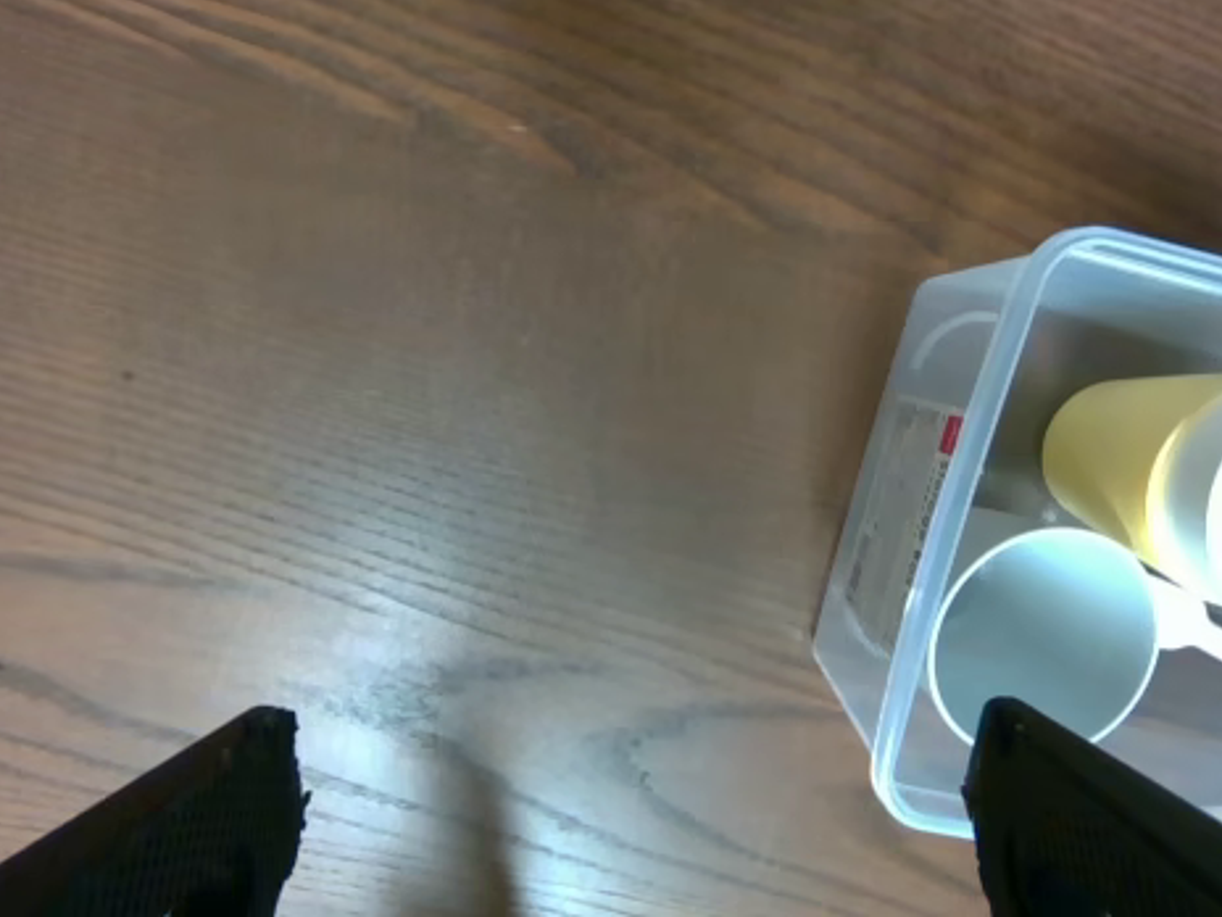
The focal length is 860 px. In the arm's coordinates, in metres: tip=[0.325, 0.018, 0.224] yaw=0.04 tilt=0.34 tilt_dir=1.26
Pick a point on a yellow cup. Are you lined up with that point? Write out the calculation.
Yellow cup: pixel (1123, 425)
Spot straight below the gripper: (539, 446)
Offset right in the image ~ 0.196 m
Offset up in the image ~ 0.014 m
Image right, in the arm's axes = (cos(yaw), sin(yaw)) = (cos(0.04), sin(0.04)) = (0.999, 0.040)
Image up, in the arm's axes = (-sin(yaw), cos(yaw)) = (-0.040, 0.999)
Move = offset right * image right + offset up * image up = 0.196 * (0.999, 0.040) + 0.014 * (-0.040, 0.999) = (0.195, 0.022) m
Goal = tip + move = (0.325, 0.018) + (0.195, 0.022) = (0.520, 0.040) m
Length of the move = sqrt(0.195**2 + 0.022**2) = 0.196 m
Lined up (within 0.02 m)? 0.196 >= 0.02, so no
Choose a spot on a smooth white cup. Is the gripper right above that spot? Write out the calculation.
Smooth white cup: pixel (1041, 641)
Spot straight below the gripper: (539, 446)
Offset right in the image ~ 0.173 m
Offset up in the image ~ -0.062 m
Image right, in the arm's axes = (cos(yaw), sin(yaw)) = (cos(0.04), sin(0.04)) = (0.999, 0.040)
Image up, in the arm's axes = (-sin(yaw), cos(yaw)) = (-0.040, 0.999)
Move = offset right * image right + offset up * image up = 0.173 * (0.999, 0.040) + (-0.062) * (-0.040, 0.999) = (0.175, -0.055) m
Goal = tip + move = (0.325, 0.018) + (0.175, -0.055) = (0.500, -0.037) m
Length of the move = sqrt(0.175**2 + (-0.055)**2) = 0.183 m
Lined up (within 0.02 m)? 0.183 >= 0.02, so no
